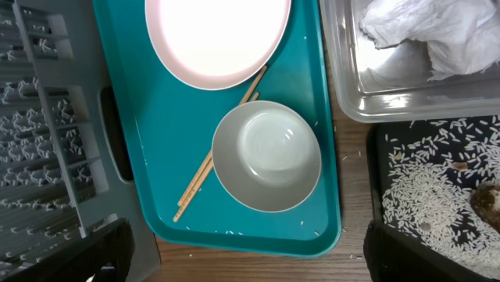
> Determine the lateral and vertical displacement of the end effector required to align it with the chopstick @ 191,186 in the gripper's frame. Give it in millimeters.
82 millimeters left / 142 millimeters down
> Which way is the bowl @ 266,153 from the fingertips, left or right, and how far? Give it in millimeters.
22 millimeters right
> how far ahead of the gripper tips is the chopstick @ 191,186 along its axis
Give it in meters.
0.232 meters
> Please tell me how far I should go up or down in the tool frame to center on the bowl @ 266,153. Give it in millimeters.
72 millimeters down
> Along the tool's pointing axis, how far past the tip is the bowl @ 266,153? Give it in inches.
7.9 inches
